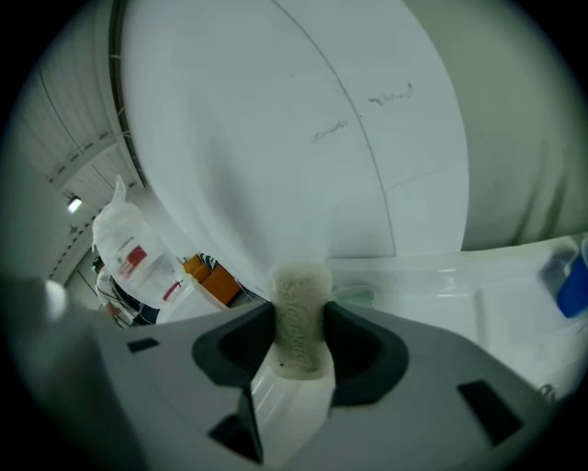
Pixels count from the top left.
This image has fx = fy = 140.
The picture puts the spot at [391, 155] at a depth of 11.1 centimeters.
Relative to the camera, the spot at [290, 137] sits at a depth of 15.6 centimeters.
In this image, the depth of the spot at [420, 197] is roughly 11.7 centimeters.
